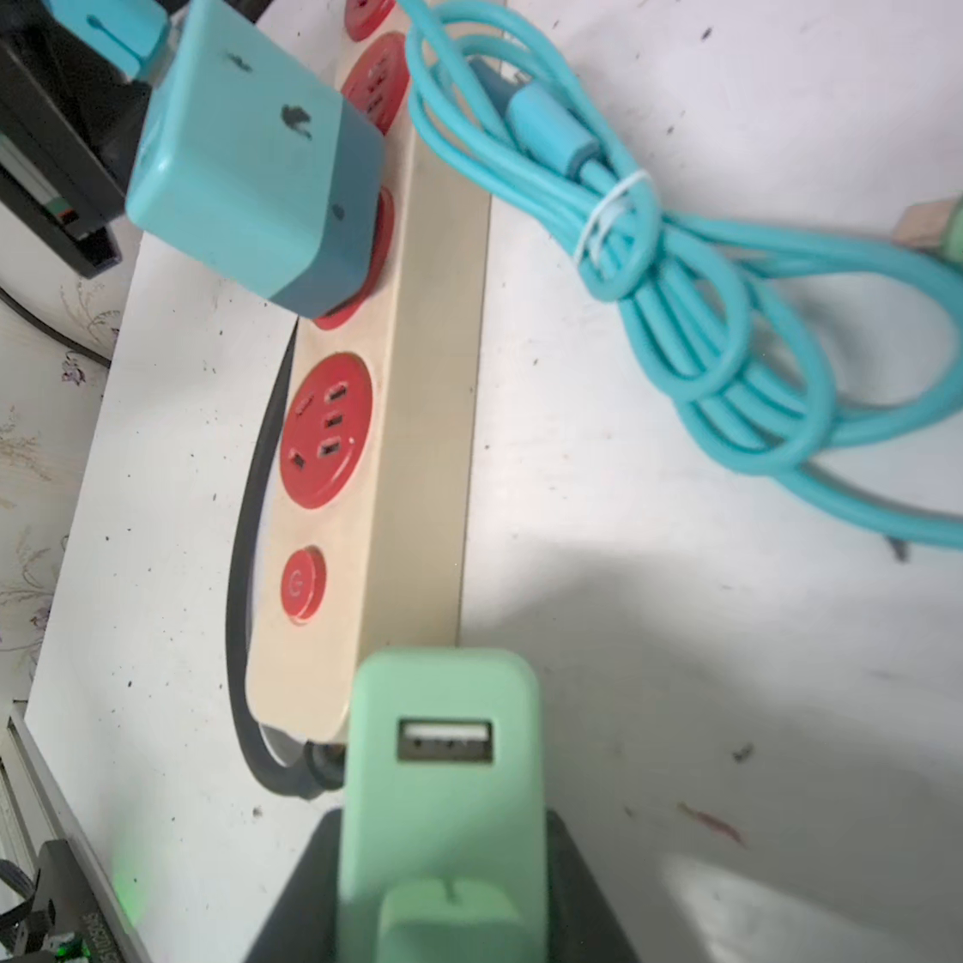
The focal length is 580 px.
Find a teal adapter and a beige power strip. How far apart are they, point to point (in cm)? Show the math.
Teal adapter: pixel (259, 155), depth: about 11.5 cm
Beige power strip: pixel (356, 555), depth: about 12.0 cm
Offset across the image: about 7.7 cm
Depth offset = 12.0 - 11.5 = 0.5 cm
Total distance = sqrt(offset across the image^2 + depth offset^2) = sqrt(7.7^2 + 0.5^2) = 7.7 cm
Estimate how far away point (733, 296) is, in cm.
8.6
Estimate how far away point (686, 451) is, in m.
0.102
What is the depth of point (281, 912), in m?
0.072
